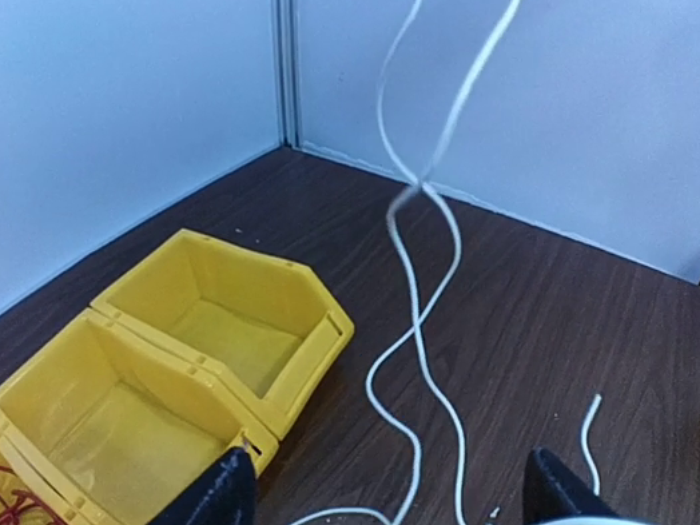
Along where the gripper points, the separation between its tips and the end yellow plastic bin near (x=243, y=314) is 27.7cm.
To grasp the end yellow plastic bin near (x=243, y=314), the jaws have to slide left.
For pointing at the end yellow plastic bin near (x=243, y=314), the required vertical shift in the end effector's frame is down.
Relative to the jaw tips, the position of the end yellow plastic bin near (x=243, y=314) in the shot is higher.
